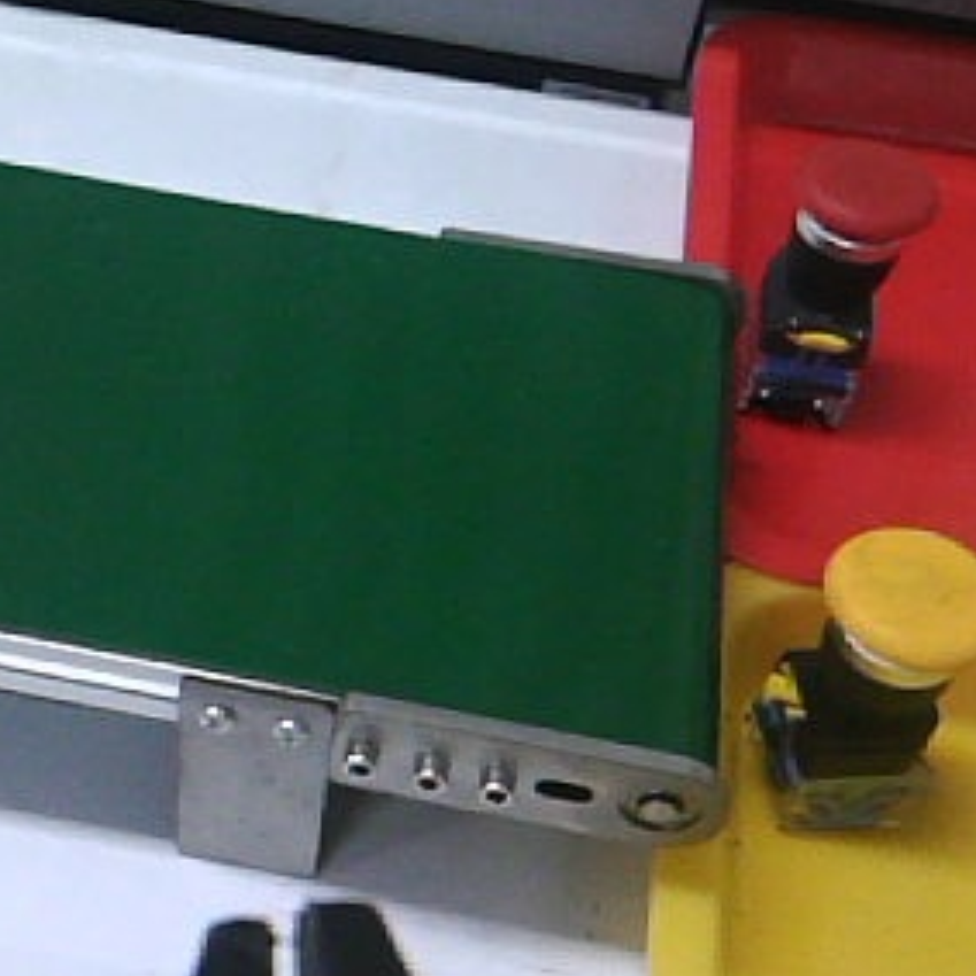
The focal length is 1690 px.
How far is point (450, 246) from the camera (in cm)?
43.8
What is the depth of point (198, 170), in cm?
56.4
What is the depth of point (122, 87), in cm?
58.9
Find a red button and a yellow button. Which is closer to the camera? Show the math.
Red button: pixel (863, 191), depth ≈ 44.7 cm
Yellow button: pixel (919, 605), depth ≈ 36.0 cm
Depths: 36.0 < 44.7
Answer: yellow button
